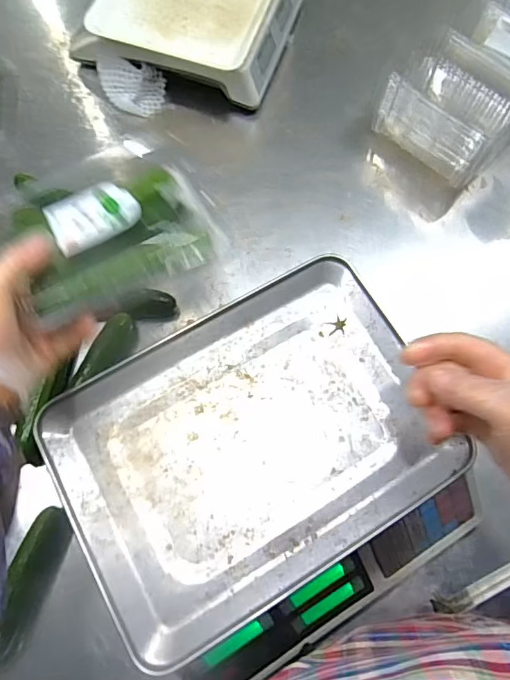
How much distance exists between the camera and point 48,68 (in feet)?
2.44

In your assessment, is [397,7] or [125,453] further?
[397,7]

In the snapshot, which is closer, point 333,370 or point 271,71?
point 333,370

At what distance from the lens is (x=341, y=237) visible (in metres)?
0.62

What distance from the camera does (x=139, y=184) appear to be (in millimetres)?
403

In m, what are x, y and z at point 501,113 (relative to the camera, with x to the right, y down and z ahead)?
(0.315, -0.288, 0.603)

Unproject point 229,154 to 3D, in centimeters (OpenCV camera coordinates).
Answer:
(-3.5, -26.2, 68.7)

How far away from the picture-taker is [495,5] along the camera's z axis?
640 millimetres

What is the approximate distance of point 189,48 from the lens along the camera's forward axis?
608mm

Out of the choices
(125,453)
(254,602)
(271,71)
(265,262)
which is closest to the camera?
(254,602)

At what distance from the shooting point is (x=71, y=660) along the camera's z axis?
1.616 feet

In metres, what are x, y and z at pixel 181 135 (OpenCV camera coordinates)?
(-0.102, -0.288, 0.686)

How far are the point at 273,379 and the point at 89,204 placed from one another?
21.8 cm

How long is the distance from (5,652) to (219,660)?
0.21m

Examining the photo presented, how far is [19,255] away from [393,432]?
0.34 meters

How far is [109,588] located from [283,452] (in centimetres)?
17.7

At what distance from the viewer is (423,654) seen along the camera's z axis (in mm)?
249

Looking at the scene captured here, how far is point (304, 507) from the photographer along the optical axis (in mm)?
424

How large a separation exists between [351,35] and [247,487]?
2.184 feet

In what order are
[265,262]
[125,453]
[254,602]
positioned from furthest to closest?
1. [265,262]
2. [125,453]
3. [254,602]

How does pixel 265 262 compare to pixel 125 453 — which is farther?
pixel 265 262

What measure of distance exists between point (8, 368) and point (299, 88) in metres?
0.57

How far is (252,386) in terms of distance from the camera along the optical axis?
45.8 cm
